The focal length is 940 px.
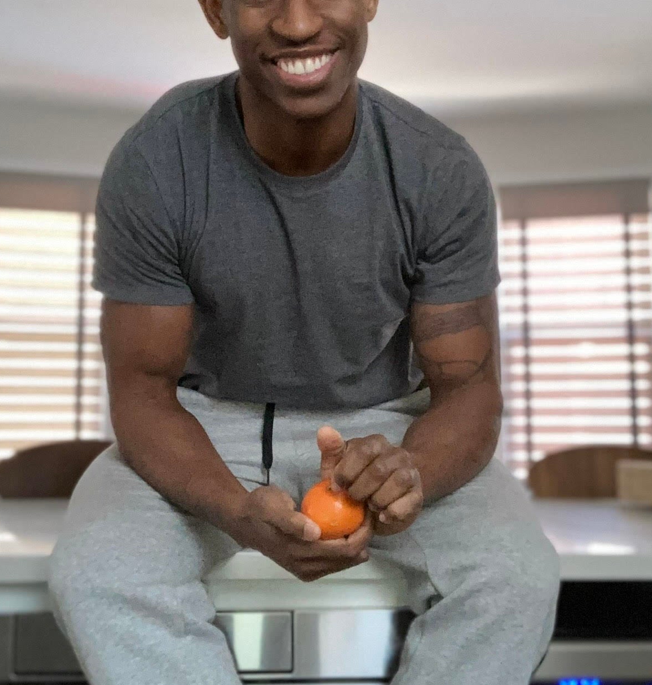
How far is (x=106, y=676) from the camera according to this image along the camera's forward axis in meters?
0.76

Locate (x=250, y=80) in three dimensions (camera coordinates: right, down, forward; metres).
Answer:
(-0.07, -0.24, 0.84)

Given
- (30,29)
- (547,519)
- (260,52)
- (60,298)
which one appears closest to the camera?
(260,52)

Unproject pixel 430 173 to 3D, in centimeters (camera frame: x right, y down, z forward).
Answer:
(10, -17, 92)

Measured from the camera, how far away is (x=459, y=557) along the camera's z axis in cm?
85

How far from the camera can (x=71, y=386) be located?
4197 millimetres

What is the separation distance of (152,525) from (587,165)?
3913mm

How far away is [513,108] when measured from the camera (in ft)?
14.0

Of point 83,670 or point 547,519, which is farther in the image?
point 547,519

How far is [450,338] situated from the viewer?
0.94m

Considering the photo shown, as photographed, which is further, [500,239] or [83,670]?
[500,239]

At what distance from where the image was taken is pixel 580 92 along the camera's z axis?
13.3ft

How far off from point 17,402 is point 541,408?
2386 millimetres

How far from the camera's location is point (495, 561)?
2.73 feet

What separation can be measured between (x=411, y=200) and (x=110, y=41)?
281cm

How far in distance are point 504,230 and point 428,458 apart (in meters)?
3.74

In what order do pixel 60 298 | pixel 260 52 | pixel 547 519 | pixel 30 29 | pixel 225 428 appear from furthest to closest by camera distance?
pixel 60 298 → pixel 30 29 → pixel 547 519 → pixel 225 428 → pixel 260 52

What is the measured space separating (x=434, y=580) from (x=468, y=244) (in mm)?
329

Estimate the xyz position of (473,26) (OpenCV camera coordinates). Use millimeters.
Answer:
(527, -1127, 3313)

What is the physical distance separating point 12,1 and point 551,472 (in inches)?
90.1

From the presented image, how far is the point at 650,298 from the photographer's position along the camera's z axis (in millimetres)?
4333

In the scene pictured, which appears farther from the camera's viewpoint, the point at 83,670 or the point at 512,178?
the point at 512,178

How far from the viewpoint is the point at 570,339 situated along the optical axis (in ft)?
14.4
